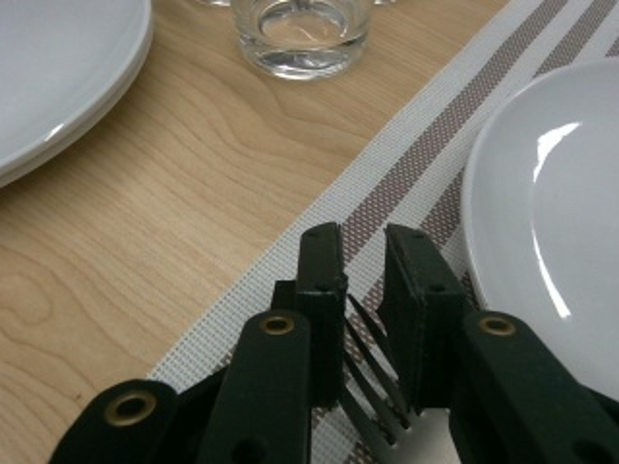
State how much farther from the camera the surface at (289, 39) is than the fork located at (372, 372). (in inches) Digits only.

3.2

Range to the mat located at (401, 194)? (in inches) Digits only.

6.3

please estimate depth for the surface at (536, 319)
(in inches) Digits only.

5.1

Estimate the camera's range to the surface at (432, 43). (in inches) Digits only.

8.3

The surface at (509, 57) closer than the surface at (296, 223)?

Nope

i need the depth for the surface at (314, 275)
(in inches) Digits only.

3.2

